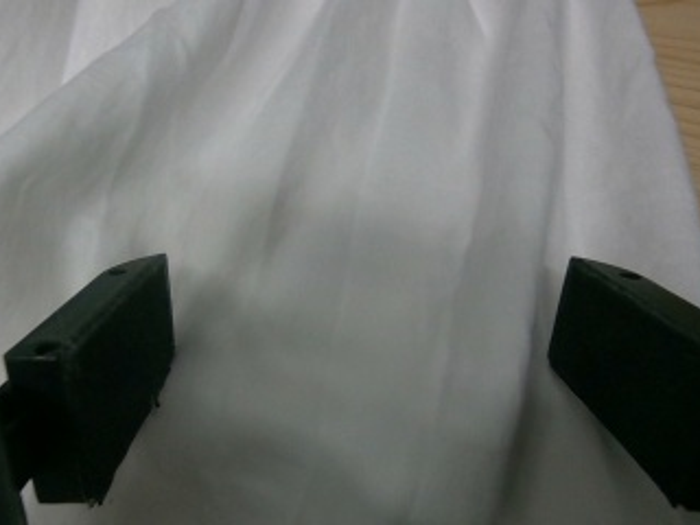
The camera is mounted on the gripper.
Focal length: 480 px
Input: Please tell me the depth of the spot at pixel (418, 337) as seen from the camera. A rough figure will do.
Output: 12 centimetres
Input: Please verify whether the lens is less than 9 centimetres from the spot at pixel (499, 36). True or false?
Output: false
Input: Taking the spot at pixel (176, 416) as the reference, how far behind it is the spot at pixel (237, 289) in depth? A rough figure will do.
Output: 3 centimetres
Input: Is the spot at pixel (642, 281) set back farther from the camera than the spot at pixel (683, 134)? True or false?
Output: false
